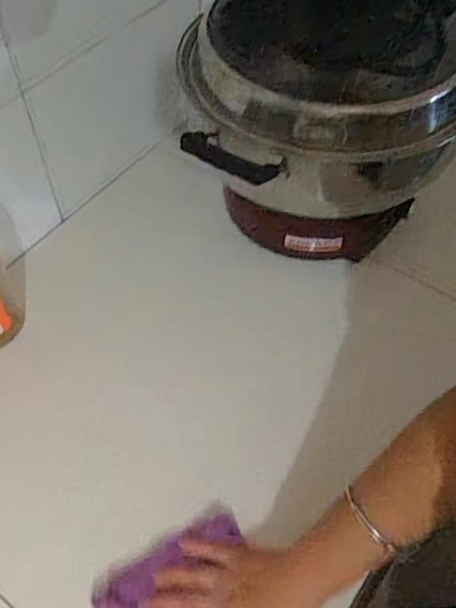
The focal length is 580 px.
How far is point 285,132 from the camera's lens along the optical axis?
588mm

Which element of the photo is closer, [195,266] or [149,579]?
[149,579]

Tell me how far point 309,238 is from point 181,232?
0.29 metres

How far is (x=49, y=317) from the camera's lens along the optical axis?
856 mm

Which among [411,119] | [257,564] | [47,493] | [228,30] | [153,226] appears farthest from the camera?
[153,226]

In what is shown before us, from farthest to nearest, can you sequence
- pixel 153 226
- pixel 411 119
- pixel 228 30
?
pixel 153 226 > pixel 228 30 > pixel 411 119

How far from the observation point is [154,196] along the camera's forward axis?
93.5 cm

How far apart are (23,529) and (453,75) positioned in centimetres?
76.8

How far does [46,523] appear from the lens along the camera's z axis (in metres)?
0.82

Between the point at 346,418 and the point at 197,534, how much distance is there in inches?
12.93

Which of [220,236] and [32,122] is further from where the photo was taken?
[220,236]

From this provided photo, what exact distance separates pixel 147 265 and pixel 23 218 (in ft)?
0.75

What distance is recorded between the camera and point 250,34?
0.73 meters

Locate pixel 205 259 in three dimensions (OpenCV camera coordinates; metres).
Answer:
(-0.040, -0.075, 1.005)

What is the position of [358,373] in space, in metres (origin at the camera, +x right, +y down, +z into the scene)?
(0.177, 0.095, 0.792)

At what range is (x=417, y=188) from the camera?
2.178 feet

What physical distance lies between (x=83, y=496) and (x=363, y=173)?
607 mm

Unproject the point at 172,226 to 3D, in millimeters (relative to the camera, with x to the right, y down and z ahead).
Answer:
(-92, -126, 964)

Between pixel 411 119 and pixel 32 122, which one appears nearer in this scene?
pixel 411 119

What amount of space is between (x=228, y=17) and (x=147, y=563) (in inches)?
23.97

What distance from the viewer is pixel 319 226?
0.74 m

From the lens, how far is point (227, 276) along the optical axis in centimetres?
103.5

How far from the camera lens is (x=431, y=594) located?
466mm
